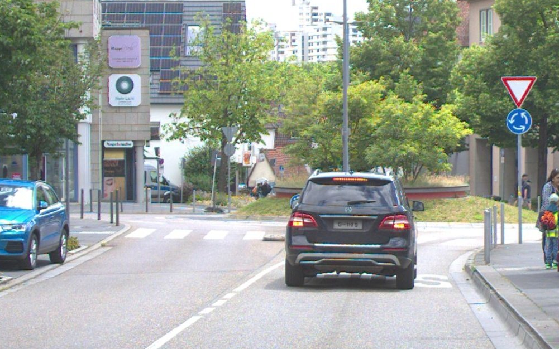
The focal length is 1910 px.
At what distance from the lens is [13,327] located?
21441 mm

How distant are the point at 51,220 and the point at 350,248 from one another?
8.90 metres

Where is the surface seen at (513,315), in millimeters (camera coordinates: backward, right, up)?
(-23068, 2827, -1690)

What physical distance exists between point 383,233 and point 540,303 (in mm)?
4684

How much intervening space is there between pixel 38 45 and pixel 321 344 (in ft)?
37.5

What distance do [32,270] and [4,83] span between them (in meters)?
5.66

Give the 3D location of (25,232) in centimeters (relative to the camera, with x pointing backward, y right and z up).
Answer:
(-3394, -449, -102)

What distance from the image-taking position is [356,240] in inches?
1082

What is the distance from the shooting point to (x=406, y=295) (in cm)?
2766

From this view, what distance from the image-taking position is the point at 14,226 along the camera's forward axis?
33.8 meters

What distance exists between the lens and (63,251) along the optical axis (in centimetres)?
3553

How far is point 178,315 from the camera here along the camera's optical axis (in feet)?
76.0

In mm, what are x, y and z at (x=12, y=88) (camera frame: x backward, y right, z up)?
(-30222, -4204, 1352)

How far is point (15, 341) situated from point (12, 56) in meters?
10.9

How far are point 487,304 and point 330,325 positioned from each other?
523 cm

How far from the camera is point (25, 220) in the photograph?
112 ft

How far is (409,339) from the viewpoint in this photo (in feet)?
64.6

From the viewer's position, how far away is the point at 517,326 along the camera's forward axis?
2155 centimetres
